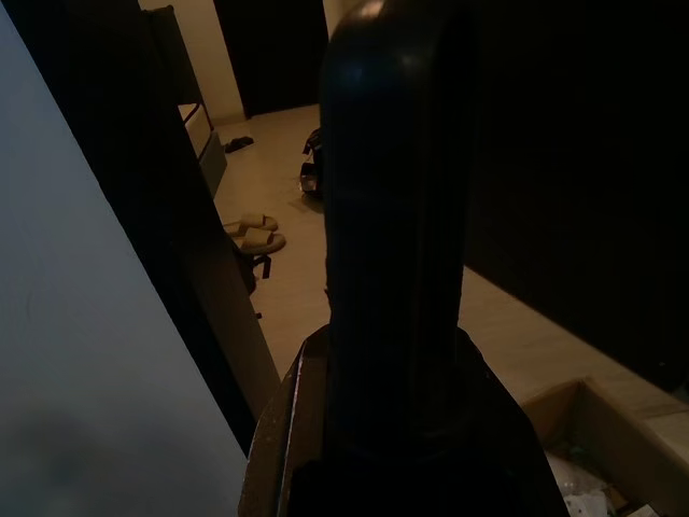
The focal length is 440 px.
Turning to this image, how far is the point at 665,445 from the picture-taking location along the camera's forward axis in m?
0.714

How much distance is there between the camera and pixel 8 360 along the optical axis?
48.0 centimetres

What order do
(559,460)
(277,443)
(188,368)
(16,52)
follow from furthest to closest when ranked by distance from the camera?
(559,460) > (188,368) > (16,52) > (277,443)

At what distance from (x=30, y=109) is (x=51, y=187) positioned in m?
0.068

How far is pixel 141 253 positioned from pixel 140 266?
17mm

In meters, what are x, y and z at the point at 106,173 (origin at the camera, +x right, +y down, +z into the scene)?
(-0.204, -0.067, 0.370)

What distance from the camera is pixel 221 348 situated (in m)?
0.503

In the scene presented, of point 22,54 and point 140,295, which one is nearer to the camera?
point 22,54

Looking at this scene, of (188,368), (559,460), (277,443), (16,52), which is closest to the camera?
(277,443)

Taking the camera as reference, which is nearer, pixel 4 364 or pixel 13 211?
pixel 13 211

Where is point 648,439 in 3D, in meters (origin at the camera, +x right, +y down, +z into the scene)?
(0.513, 0.316, 0.727)

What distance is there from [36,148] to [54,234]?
0.278ft

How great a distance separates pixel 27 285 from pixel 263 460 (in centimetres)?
47.4

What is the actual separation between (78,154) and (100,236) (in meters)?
0.081

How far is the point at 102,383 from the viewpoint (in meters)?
0.515

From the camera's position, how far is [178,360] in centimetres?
50.5

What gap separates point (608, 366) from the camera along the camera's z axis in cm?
107.0

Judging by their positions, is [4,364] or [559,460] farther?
[559,460]

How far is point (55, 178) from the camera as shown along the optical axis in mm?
369

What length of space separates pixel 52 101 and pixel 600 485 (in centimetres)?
94.8

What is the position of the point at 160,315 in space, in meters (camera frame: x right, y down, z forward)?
(-0.197, 0.067, 0.465)

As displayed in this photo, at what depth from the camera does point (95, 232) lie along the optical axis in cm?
40.3

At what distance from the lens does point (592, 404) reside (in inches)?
32.18
